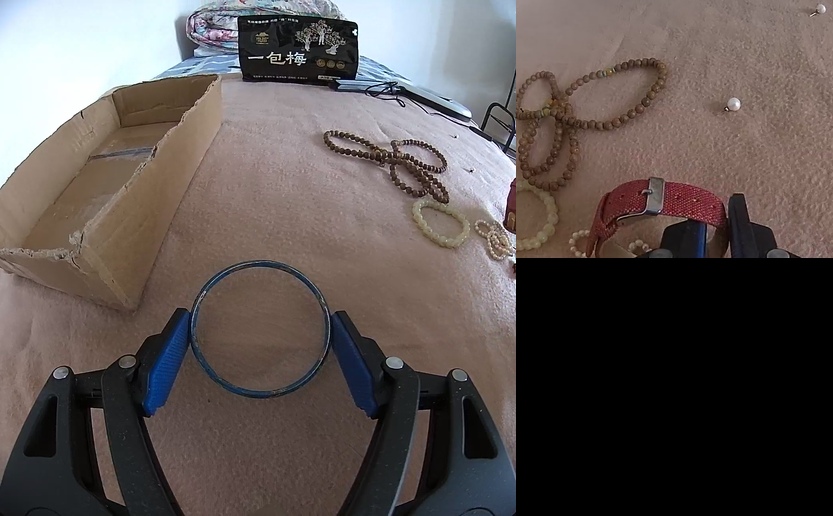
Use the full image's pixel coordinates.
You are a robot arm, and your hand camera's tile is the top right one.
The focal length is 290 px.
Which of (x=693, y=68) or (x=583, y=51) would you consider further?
(x=583, y=51)

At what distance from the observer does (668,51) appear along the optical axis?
0.239 m

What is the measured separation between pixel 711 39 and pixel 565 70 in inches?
5.75

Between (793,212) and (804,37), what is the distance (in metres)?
0.145

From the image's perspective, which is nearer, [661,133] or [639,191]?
[639,191]

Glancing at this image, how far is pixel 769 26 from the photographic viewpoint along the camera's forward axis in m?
0.227

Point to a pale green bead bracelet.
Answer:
(525,215)

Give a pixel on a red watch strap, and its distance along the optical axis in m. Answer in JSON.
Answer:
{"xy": [673, 202], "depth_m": 0.100}

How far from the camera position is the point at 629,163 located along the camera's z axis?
182mm

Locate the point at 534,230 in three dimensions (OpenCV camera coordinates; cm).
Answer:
(-9.7, 6.9, 17.3)

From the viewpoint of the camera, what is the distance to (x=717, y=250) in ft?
0.356

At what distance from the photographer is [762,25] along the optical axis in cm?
22.9

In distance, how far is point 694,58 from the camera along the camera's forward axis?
8.82 inches

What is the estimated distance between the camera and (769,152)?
15.9 centimetres

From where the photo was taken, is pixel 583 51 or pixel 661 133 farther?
pixel 583 51

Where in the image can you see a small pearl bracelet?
(583, 249)

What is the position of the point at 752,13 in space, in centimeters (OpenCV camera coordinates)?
(7.0, -10.7, 24.4)

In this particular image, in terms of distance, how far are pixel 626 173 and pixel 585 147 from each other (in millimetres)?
43

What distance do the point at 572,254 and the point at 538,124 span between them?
123 millimetres

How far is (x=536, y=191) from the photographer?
0.191 meters
